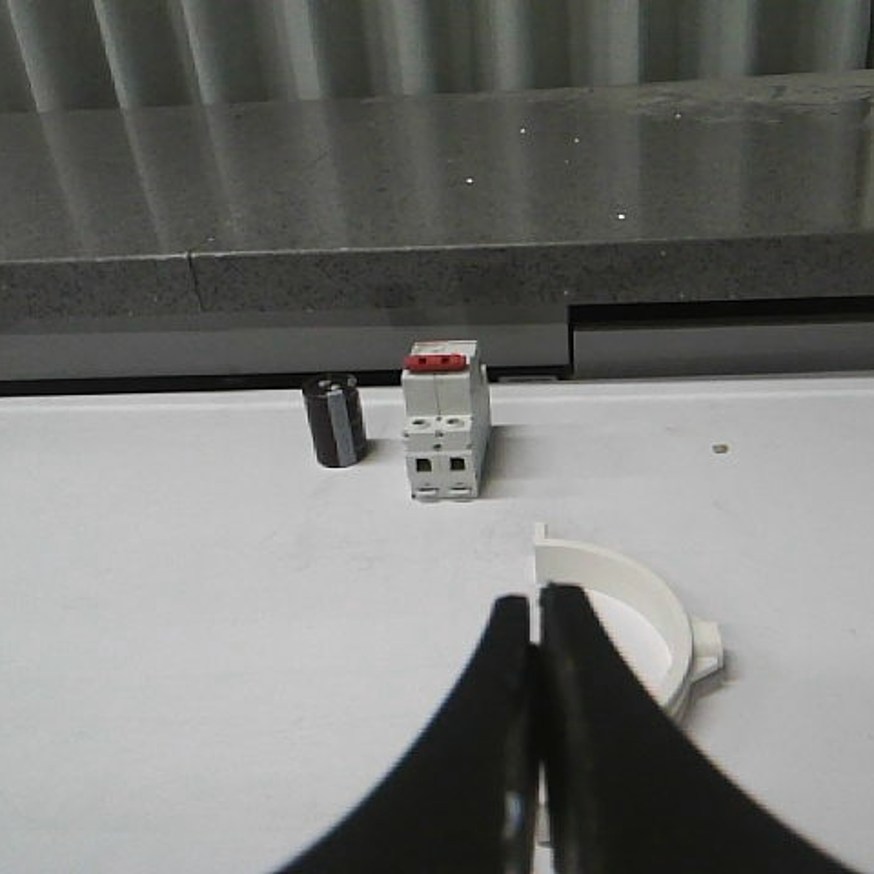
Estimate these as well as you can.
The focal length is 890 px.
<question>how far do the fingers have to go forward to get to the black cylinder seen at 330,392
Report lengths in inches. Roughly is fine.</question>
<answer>That'd be 14 in.</answer>
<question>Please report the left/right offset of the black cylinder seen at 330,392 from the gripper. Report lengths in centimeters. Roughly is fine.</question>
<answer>Around 11 cm left.</answer>
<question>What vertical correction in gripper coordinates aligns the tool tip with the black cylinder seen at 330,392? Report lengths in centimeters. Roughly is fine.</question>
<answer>Move 9 cm down.</answer>
